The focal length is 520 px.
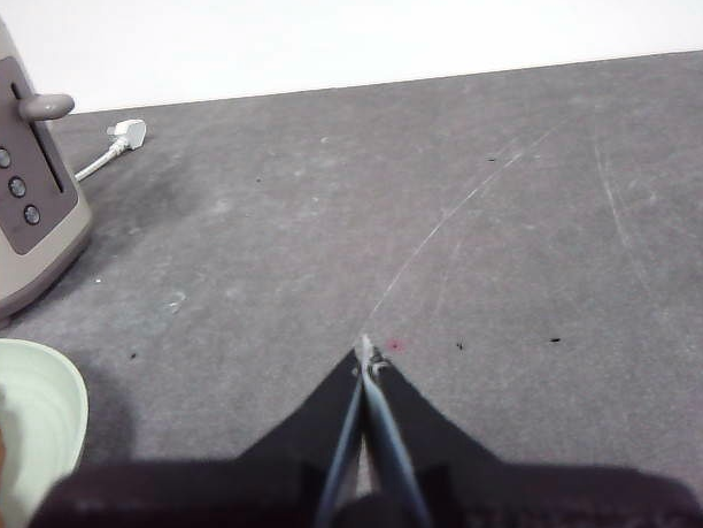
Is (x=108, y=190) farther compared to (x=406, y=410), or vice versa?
(x=108, y=190)

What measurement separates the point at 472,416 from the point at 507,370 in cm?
3.6

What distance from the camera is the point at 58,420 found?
27.9 cm

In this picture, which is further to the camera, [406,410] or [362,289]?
[362,289]

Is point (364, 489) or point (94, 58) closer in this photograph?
point (364, 489)

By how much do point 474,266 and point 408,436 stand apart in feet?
0.918

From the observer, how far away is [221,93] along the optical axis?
76.6cm

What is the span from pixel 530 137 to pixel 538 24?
247mm

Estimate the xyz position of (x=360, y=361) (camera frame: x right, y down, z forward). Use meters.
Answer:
(0.002, 0.023, 0.120)

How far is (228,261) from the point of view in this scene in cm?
39.9

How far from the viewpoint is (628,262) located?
33.6cm

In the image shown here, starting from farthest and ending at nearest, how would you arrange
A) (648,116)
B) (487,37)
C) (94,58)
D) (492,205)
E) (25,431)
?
(94,58) > (487,37) > (648,116) > (492,205) > (25,431)

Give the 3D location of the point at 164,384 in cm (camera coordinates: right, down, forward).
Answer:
(-10.6, 6.9, 30.0)

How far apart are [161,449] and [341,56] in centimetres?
59.8

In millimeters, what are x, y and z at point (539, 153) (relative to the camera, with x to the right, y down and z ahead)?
(177, -104, 485)

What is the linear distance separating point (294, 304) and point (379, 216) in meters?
0.120

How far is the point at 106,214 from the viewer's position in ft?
1.614

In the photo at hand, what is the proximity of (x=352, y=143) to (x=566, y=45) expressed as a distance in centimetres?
34.7

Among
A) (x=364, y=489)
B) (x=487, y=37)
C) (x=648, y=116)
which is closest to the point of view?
(x=364, y=489)

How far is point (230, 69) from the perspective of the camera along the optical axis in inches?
29.37

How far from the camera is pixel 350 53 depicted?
28.12 inches

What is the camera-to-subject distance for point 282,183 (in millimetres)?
502

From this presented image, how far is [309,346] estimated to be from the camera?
1.019 ft
